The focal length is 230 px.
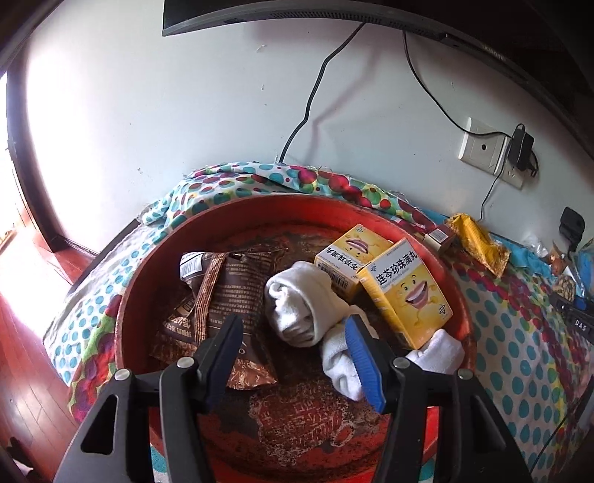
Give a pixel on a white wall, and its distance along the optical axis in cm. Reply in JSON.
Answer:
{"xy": [186, 112], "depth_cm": 36.8}

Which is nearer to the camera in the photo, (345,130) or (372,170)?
(345,130)

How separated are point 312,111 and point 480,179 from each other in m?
0.340

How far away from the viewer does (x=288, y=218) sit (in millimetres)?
309

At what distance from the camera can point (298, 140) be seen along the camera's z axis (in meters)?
0.373

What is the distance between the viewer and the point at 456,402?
0.046 metres

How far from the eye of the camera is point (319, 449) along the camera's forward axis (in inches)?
4.74

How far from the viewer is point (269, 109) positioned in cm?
34.3

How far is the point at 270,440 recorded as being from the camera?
125mm

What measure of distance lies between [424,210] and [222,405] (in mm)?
410

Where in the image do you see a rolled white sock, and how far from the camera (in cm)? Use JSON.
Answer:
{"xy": [297, 308], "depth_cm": 15.3}

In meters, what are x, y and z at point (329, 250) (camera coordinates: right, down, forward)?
(0.036, -0.006, 0.229)

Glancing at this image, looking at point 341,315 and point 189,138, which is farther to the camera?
point 189,138

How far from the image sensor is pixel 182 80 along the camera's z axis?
0.319 metres

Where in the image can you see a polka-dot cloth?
(520,353)

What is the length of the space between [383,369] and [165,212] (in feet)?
1.836

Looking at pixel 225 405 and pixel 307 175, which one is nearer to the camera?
pixel 225 405

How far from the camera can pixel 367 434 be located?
0.418 ft

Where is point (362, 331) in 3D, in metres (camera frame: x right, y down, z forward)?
(0.032, 0.035, 0.099)

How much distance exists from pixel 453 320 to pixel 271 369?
176 millimetres

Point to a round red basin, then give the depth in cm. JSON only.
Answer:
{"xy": [460, 297], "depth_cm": 18.0}
